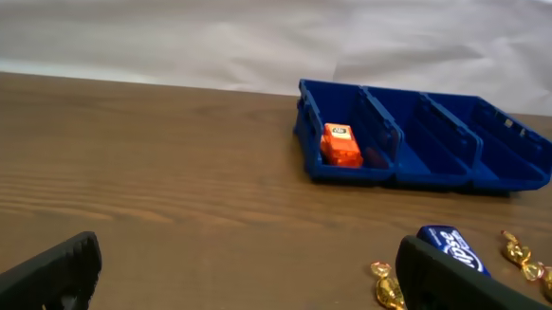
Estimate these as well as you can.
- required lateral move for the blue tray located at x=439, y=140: Right
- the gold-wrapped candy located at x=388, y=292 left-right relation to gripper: Right
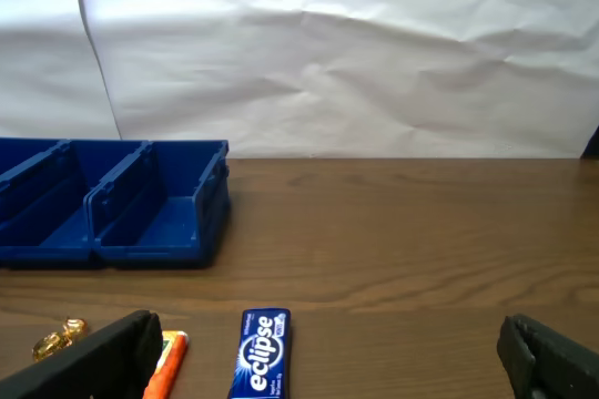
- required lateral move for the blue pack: Left
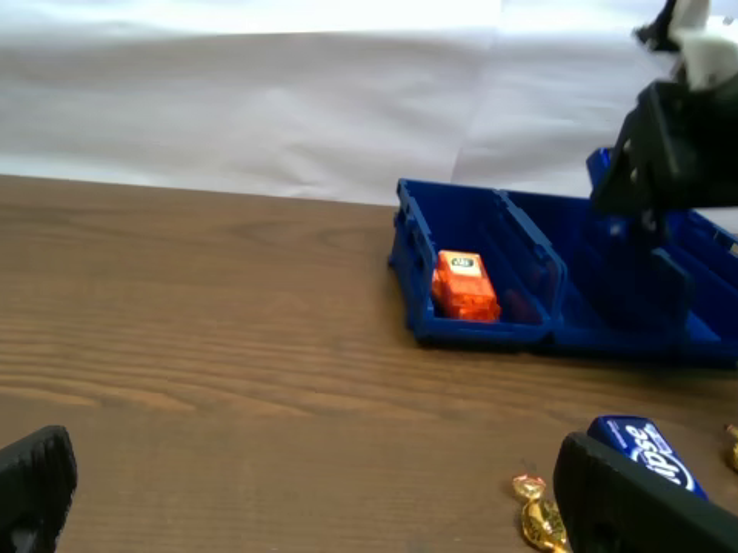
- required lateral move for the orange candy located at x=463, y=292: Right
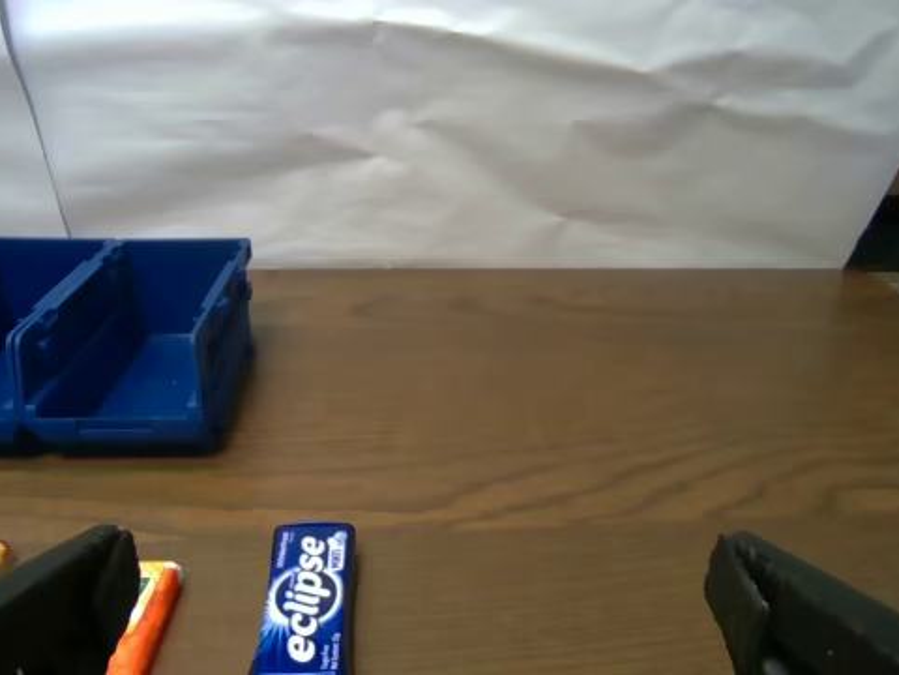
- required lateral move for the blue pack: Left
